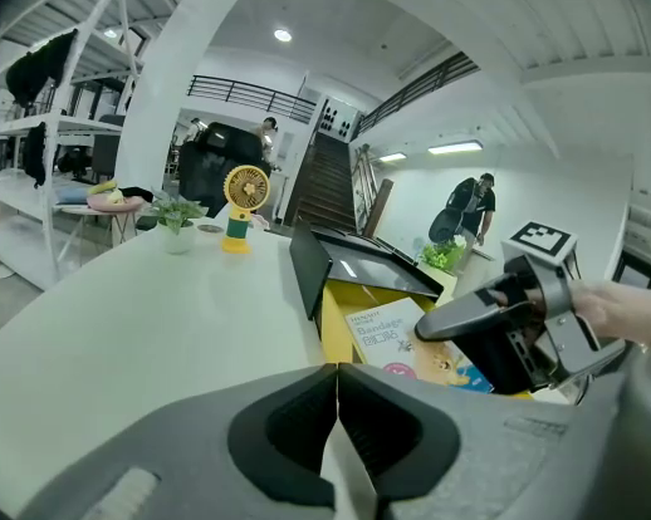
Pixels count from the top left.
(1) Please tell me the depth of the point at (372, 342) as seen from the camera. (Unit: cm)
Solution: 16.2 centimeters, roughly.
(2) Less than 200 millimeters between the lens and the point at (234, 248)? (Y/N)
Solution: N
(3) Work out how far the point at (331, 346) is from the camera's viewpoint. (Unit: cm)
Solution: Looks like 16.4 centimeters.
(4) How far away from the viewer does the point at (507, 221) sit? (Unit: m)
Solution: I'd estimate 1.961 meters.
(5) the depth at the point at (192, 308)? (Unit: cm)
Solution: Roughly 17.3 centimeters.
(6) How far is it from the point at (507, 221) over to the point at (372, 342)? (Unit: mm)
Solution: About 3098 millimeters.
